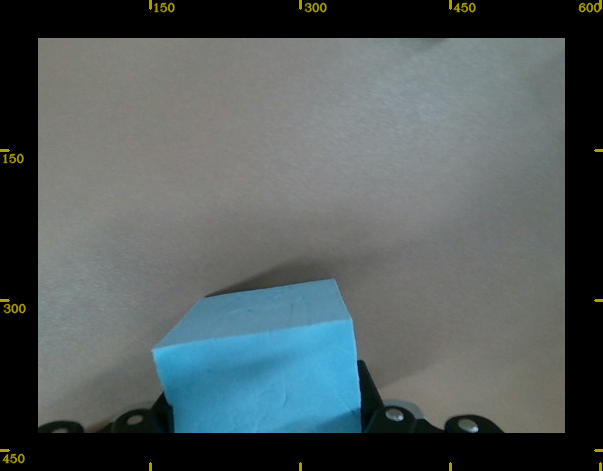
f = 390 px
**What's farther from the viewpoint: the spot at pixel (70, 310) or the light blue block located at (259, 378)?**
the spot at pixel (70, 310)

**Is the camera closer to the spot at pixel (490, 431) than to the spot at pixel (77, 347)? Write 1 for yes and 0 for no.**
1

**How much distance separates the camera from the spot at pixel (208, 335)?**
11.9 centimeters

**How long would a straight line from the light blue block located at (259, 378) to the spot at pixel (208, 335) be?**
2.0 centimeters

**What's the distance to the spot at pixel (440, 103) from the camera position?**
16.8 centimeters

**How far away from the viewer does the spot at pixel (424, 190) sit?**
17.1 centimeters

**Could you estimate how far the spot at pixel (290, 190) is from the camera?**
17.1 centimeters

